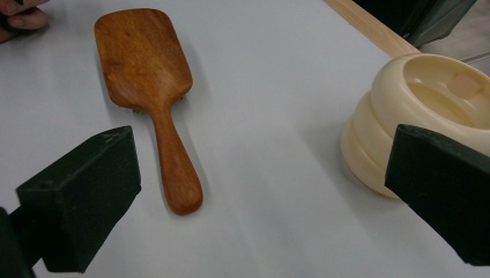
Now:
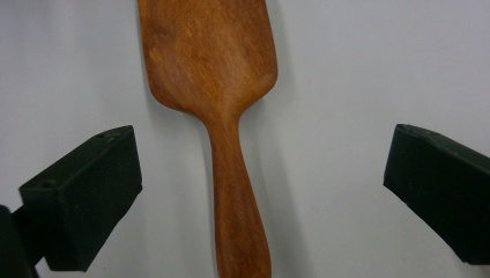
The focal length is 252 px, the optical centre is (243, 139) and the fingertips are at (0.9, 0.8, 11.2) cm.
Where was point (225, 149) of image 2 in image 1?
[162, 123]
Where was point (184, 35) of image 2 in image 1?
[129, 64]
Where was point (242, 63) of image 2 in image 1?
[167, 75]
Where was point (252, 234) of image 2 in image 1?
[185, 168]
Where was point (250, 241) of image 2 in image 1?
[184, 172]
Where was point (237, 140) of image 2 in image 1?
[170, 118]
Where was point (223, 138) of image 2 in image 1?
[160, 117]
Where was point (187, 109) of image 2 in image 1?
[135, 104]
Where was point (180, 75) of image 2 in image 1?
[129, 85]
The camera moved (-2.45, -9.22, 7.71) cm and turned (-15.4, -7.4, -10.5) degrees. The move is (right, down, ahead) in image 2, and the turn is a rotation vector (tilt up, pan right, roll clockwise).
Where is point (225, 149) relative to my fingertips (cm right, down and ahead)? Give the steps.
In image 1: (162, 123)
Lens distortion: small
Without the rotation = (162, 123) rotated by (15.4, 7.4, 10.5) degrees = (204, 42)
Parallax in y = 42 - 149 = -107 px
Pixels from centre = 42 - 139 = -97 px
Depth = (focal length × move down - pixels from centre × move ahead) / parallax = (252 × (-9.22) - (-97) × 7.71) / (-107) = (-2323.44 - (-747.87)) / (-107) = -1575.57 / (-107) = 14.7 cm
Right of the camera = (x - centre x) × depth / focal length = (225 - 243) × 14.7 / 252 = -1.0 cm
Down from the camera = (y - centre y) × depth / focal length = (149 - 139) × 14.7 / 252 = 0.6 cm
Offset = (right, down, depth) - fingertips = (-1.0, 0.6, 14.7) - (0.9, 0.8, 11.2) = (-1.9, -0.2, 3.5) cm
Between the fingers? no
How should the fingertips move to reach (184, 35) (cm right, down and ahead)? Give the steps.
In image 1: (129, 64)
Lens distortion: small
Without the rotation = (129, 64) rotated by (15.4, 7.4, 10.5) degrees = (177, -31)
Parallax in y = -31 - 35 = -66 px
Pixels from centre = -31 - 139 = -170 px
Depth = (focal length × move down - pixels from centre × move ahead) / parallax = (252 × (-9.22) - (-170) × 7.71) / (-66) = (-2323.44 - (-1310.7)) / (-66) = -1012.74 / (-66) = 15.3 cm
Right of the camera = (x - centre x) × depth / focal length = (184 - 243) × 15.3 / 252 = -3.6 cm
Down from the camera = (y - centre y) × depth / focal length = (35 - 139) × 15.3 / 252 = -6.3 cm
Offset = (right, down, depth) - fingertips = (-3.6, -6.3, 15.3) - (0.9, 0.8, 11.2) = (-4.5, -7.1, 4.1) cm
Between the fingers? no
